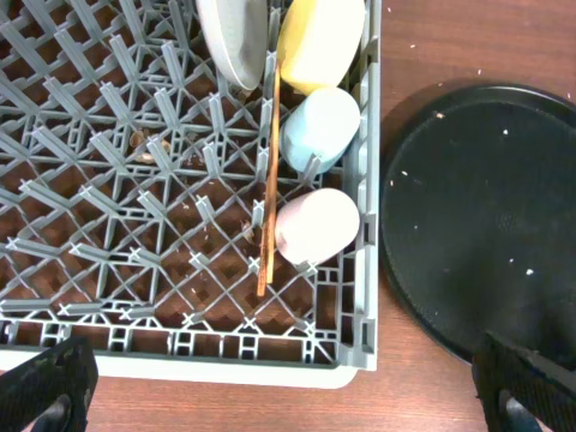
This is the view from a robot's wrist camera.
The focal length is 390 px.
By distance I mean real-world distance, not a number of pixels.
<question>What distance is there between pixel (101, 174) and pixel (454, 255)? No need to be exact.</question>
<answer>Approximately 42 cm.</answer>
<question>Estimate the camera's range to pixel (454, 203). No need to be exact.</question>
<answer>Approximately 48 cm.</answer>
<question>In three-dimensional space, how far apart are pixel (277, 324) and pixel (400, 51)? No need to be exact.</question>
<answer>Approximately 39 cm.</answer>
